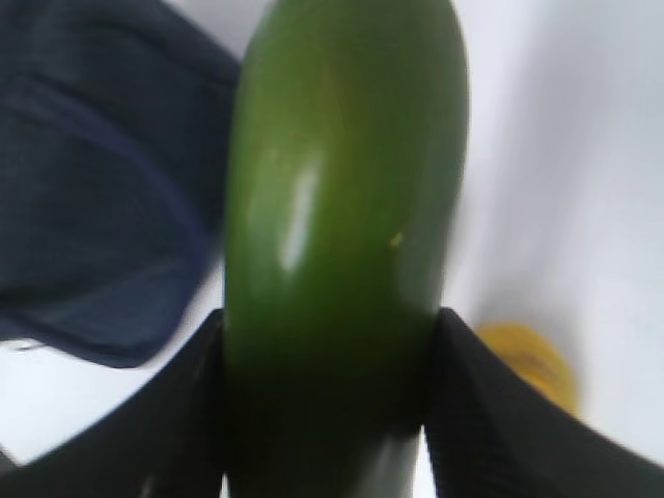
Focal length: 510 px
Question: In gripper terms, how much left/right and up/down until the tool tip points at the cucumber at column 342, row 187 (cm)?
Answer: 0.2 cm to the right / 4.7 cm up

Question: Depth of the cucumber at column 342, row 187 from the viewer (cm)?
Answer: 7.8 cm

